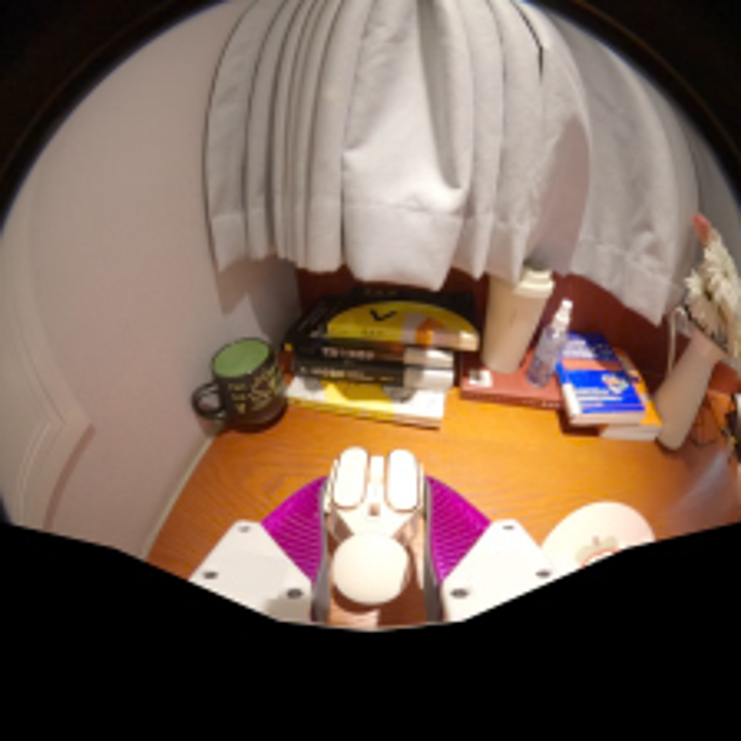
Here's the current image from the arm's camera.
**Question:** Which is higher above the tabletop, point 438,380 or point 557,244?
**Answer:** point 557,244

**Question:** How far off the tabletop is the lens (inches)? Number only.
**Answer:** 11.4

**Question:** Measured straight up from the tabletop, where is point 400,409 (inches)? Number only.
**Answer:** 0.9

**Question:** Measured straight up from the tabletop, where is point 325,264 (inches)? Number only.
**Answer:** 8.1

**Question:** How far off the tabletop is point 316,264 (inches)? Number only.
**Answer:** 8.1

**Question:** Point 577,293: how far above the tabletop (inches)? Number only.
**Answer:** 5.1

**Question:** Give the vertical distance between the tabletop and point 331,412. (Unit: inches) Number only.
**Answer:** 0.0

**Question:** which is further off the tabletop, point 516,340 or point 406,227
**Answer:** point 406,227

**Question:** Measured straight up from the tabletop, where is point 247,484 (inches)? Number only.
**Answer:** 0.0

